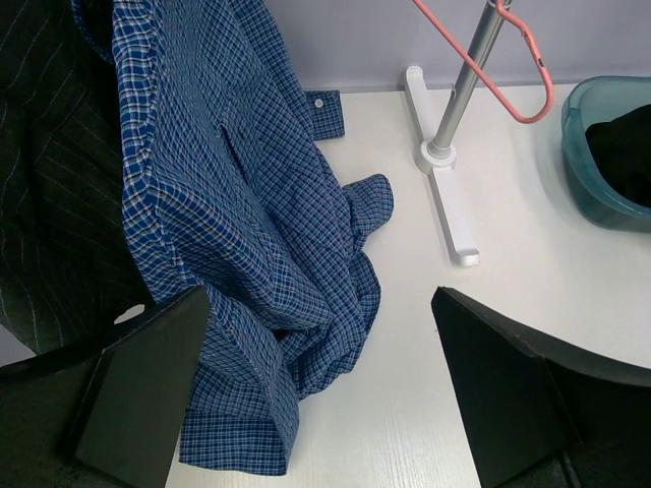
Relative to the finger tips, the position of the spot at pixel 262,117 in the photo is higher.
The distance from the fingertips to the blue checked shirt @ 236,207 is 148 millimeters.
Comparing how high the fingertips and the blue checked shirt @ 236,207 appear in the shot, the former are lower.
